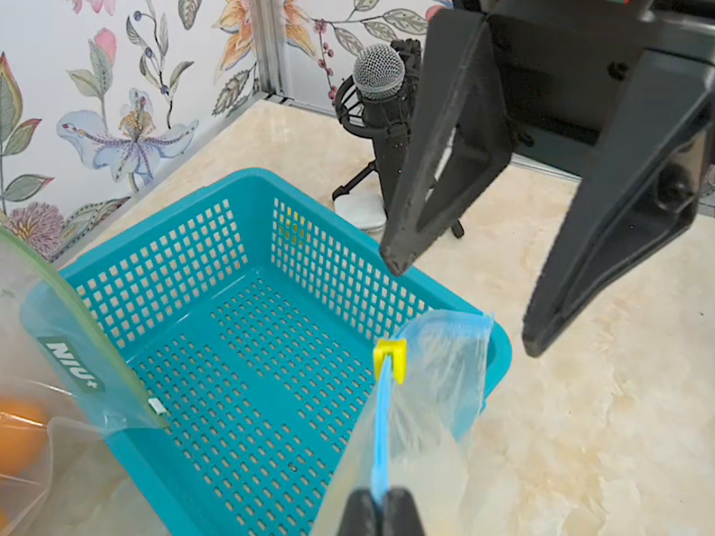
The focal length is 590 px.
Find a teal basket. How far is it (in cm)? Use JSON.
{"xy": [242, 294], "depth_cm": 63.3}
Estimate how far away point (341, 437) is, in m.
0.510
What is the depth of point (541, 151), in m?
0.211
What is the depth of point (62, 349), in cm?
44.0
